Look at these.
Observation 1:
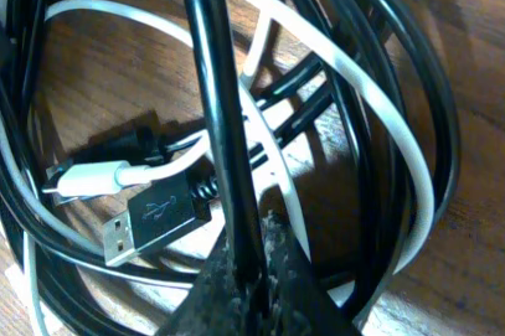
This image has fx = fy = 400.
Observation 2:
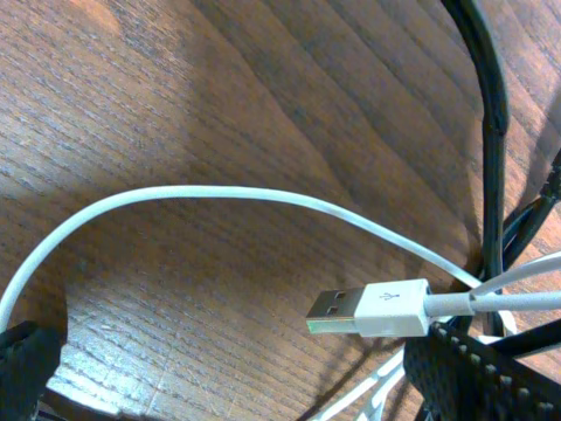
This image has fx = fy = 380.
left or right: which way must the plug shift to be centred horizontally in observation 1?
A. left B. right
B
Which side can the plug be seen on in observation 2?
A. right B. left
A
